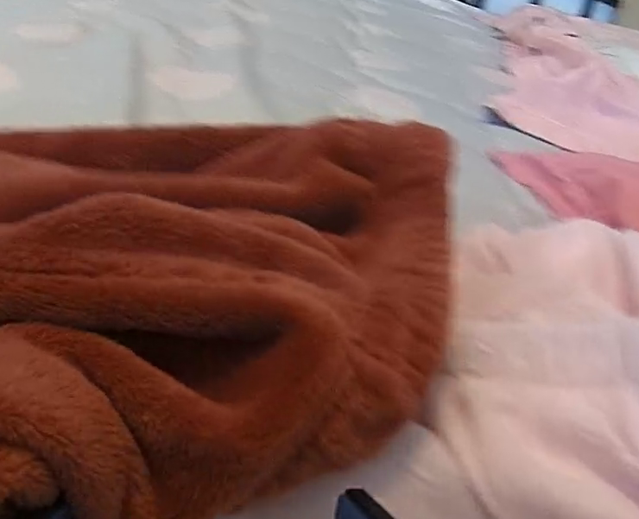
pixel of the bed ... (47, 23)
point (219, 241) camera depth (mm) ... 163
